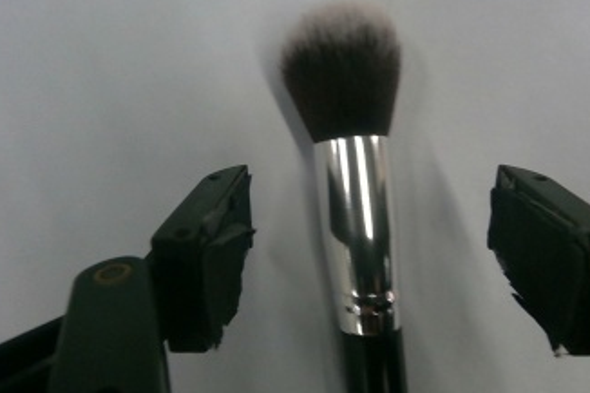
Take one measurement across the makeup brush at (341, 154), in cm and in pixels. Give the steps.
Real span: about 10.6 cm
Edges: (339, 2), (345, 357)
Apparent span = sqrt((345 - 339)^2 + (357 - 2)^2) = 355 px
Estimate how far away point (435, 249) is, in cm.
12.1
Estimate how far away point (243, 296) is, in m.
0.117
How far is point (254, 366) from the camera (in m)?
0.115
